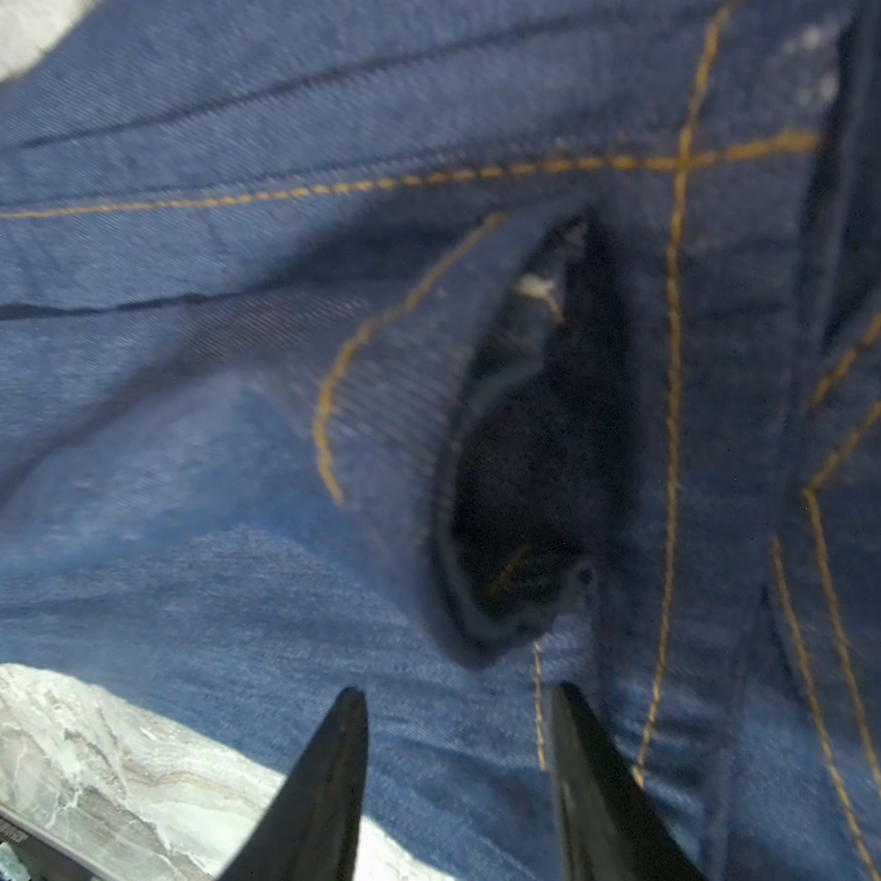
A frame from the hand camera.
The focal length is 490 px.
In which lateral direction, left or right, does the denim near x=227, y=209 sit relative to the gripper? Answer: left
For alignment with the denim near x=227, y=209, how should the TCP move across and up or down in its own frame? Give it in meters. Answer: left 0.050m, up 0.081m
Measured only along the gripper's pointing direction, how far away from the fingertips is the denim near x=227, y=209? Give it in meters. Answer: roughly 0.049m
